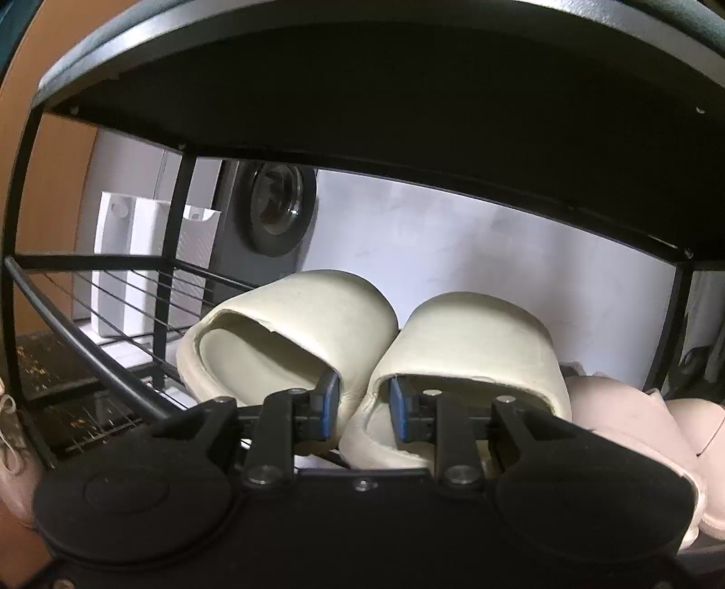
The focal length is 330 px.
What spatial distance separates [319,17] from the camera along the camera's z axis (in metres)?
0.101

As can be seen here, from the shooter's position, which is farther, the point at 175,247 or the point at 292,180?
the point at 292,180

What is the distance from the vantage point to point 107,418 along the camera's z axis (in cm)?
39.9

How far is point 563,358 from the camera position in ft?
4.250

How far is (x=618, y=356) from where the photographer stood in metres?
1.206

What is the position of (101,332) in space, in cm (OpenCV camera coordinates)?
(-64.7, 9.4, 64.9)

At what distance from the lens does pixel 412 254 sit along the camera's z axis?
1503 millimetres

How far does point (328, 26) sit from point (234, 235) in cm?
116.3

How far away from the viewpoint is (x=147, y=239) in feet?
2.036

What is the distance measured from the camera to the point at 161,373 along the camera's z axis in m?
0.543

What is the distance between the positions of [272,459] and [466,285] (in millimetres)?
1453

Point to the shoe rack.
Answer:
[318, 113]

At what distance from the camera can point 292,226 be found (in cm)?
147.3

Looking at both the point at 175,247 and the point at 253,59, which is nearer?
the point at 253,59

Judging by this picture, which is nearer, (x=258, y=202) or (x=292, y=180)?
(x=258, y=202)

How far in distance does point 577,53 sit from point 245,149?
0.413 meters

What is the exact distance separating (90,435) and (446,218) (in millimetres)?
1457

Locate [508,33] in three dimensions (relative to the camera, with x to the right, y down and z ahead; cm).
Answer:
(5.1, -9.2, 8.5)
